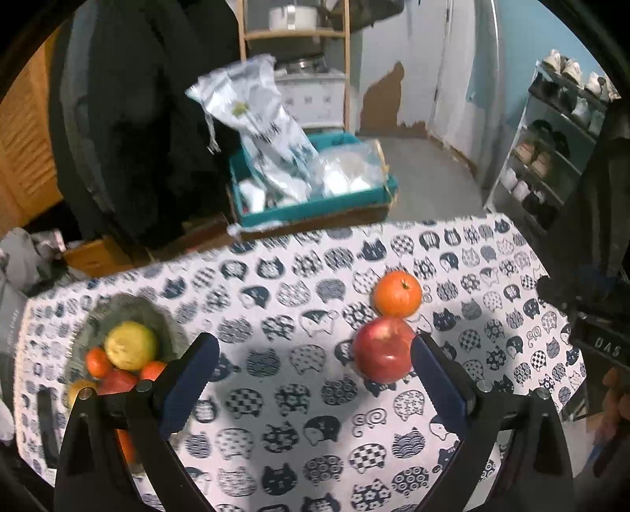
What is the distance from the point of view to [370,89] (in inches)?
48.06

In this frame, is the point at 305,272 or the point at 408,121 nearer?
the point at 305,272

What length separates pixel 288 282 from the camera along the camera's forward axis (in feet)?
1.06

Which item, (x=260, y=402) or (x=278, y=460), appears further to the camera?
(x=260, y=402)

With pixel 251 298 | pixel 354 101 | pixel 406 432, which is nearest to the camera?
pixel 406 432

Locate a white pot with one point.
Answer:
(293, 15)

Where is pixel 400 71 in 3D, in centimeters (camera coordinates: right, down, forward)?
(56.7, -126.4, 112.2)

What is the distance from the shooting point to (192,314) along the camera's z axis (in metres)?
0.29

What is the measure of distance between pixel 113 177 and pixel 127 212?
93 mm

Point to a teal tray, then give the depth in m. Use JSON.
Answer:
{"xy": [315, 205], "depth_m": 0.465}

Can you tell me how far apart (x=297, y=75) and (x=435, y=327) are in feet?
2.13

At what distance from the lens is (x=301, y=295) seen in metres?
0.32

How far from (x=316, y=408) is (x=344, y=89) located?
0.73m

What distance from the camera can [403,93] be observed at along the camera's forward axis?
1254 millimetres

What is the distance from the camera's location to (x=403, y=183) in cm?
114.2

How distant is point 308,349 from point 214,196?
577 millimetres

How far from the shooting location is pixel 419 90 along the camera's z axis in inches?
48.88

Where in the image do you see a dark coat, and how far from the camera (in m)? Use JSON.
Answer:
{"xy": [130, 117], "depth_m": 0.293}

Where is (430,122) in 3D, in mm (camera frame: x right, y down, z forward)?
(896, -1096, 1451)

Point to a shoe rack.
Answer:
(551, 145)

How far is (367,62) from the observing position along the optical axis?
1062 mm
